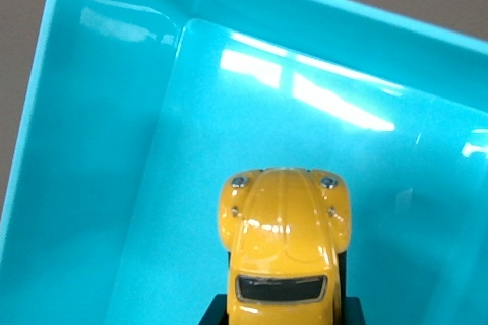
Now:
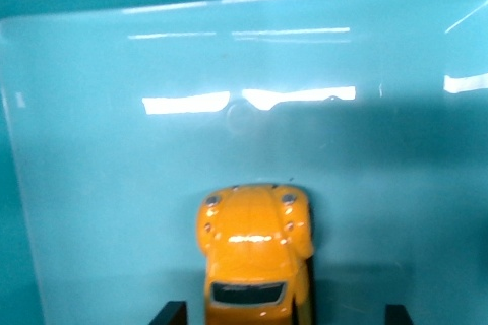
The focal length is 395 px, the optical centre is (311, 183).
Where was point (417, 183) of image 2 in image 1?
[406, 223]
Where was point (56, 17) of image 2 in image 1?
[227, 30]
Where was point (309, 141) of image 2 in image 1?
[350, 170]
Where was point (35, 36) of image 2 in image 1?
[209, 35]
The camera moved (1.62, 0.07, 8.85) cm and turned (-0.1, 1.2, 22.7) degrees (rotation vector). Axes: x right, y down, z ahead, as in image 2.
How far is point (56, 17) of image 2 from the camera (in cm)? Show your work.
In image 1: (227, 30)
Lens distortion: small
Without the rotation = (227, 30) rotated by (0.1, -1.2, -22.7) degrees = (165, 74)
Disparity in x = 165 − 56 = 109 px
Pixels from centre = 165 − 311 = -146 px
Depth = (focal length × move right − pixels from centre × move ahead) ÷ disparity = (395 × 1.62 − (-146) × 8.85) ÷ 109 = (639.9 − (-1292.1)) ÷ 109 = 1932 ÷ 109 = 17.7 cm
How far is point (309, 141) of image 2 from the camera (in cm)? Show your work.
In image 1: (350, 170)
Lens distortion: small
Without the rotation = (350, 170) rotated by (0.1, -1.2, -22.7) degrees = (334, 157)
Disparity in x = 334 − 309 = 25 px
Pixels from centre = 334 − 311 = 23 px
Depth = (focal length × move right − pixels from centre × move ahead) ÷ disparity = (395 × 1.62 − 23 × 8.85) ÷ 25 = (639.9 − 203.55) ÷ 25 = 436.35 ÷ 25 = 17.5 cm
